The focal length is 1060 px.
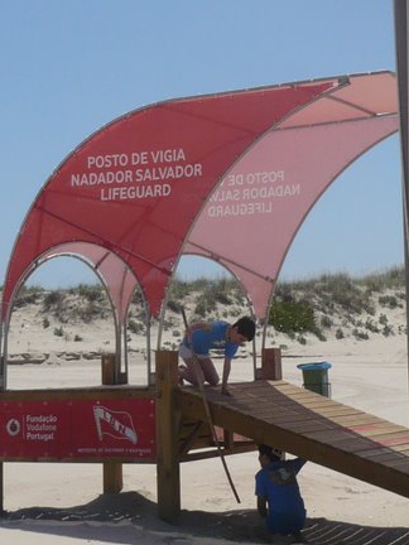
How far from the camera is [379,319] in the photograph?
31.3m

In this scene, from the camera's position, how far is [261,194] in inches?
489

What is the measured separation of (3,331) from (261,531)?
308 cm

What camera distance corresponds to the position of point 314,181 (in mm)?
12335

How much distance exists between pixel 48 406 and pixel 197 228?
3566 mm

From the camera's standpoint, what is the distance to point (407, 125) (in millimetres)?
3702

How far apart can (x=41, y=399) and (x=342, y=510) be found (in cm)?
306

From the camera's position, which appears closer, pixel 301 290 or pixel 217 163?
pixel 217 163

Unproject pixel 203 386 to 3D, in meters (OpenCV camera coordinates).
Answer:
(0.00, 0.97, 9.25)

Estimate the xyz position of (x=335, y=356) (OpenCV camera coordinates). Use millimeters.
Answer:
(3183, 2025, 25952)

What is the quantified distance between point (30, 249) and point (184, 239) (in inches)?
64.6

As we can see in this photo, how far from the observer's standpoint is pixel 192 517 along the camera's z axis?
9898 mm

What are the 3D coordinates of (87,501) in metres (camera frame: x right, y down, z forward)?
(-1.13, 2.22, 10.75)

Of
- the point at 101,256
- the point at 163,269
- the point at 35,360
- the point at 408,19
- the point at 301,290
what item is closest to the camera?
the point at 408,19

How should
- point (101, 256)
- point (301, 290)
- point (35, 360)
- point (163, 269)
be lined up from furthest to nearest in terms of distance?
point (301, 290) > point (35, 360) > point (101, 256) > point (163, 269)

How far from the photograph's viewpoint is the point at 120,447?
953cm

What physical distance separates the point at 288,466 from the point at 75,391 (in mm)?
2071

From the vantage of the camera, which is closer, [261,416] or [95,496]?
[261,416]

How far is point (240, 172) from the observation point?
12.4 meters

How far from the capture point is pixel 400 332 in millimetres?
30496

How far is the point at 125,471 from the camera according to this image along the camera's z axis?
1262 cm

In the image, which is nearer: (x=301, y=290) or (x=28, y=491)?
(x=28, y=491)

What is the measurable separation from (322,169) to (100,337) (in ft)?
56.8
